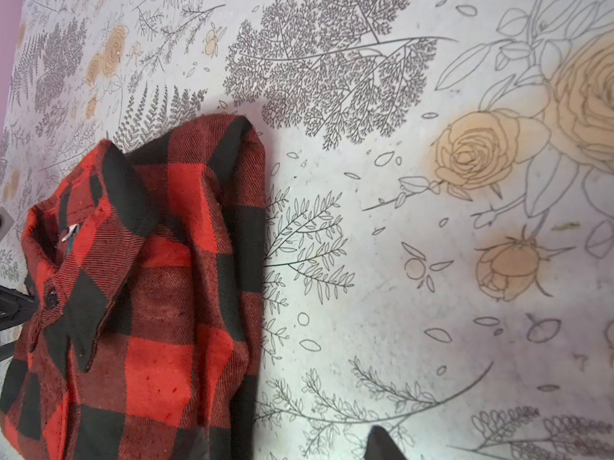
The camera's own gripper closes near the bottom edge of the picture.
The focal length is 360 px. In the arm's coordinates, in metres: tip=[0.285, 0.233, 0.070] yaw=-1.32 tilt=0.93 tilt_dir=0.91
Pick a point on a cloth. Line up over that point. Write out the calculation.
Cloth: at (134, 365)
Spot straight below the gripper: (377, 412)
Gap right in the image ≈ -0.109 m
Gap up in the image ≈ 0.013 m
Image right, in the arm's axes = (cos(yaw), sin(yaw)) = (cos(-1.32), sin(-1.32)) = (0.248, -0.969)
Image up, in the arm's axes = (-sin(yaw), cos(yaw)) = (0.969, 0.248)
Move = gap right · image right + gap up · image up = -0.109 · (0.248, -0.969) + 0.013 · (0.969, 0.248) = (-0.014, 0.109) m
Target = tip + move = (0.285, 0.233) + (-0.014, 0.109) = (0.271, 0.342) m
Length of the move = √((-0.014)² + 0.109²) = 0.110 m
Lined up already (within 0.02 m)? 0.110 ≥ 0.02, so no
